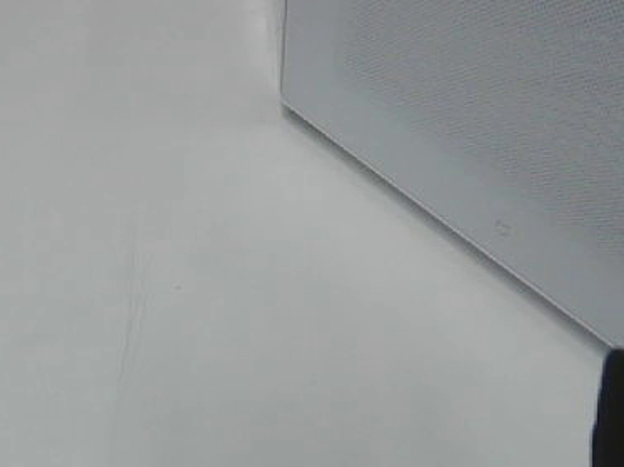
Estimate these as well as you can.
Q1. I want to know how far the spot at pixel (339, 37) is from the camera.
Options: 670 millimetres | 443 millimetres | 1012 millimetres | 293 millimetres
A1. 443 millimetres

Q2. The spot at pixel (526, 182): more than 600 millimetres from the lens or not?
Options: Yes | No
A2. No

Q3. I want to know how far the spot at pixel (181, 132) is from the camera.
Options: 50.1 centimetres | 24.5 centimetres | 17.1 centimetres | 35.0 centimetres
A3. 50.1 centimetres

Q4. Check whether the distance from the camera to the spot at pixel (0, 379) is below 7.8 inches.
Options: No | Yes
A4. No

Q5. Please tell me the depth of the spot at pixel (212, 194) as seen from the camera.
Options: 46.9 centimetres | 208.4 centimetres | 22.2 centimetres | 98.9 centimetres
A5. 46.9 centimetres

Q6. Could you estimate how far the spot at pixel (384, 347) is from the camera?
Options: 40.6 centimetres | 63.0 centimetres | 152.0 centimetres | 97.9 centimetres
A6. 40.6 centimetres

